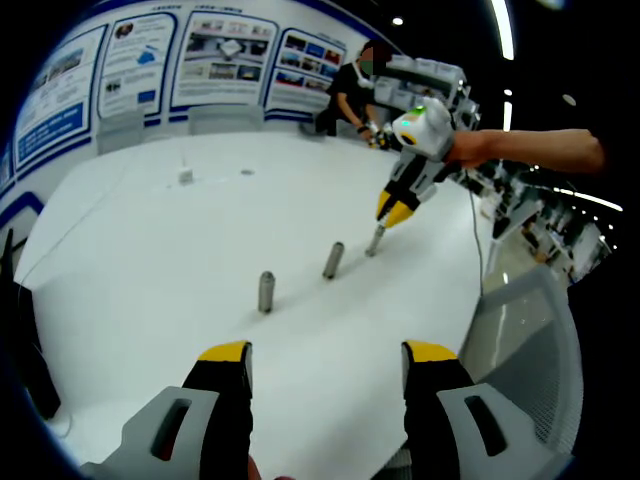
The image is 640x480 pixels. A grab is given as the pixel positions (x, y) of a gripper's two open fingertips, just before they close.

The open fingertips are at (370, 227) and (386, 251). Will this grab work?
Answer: Yes

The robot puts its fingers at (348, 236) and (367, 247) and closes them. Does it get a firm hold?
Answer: No

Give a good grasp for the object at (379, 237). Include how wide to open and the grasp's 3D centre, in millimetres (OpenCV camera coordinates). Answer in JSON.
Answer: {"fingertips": [[366, 233], [387, 243]], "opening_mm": 37, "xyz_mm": [87, -10, 336]}

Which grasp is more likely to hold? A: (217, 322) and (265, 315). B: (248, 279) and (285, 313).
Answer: B

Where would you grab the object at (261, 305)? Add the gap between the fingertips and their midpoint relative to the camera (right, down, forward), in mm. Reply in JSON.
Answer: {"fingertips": [[254, 290], [279, 299]], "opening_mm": 29, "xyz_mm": [-59, 52, 212]}

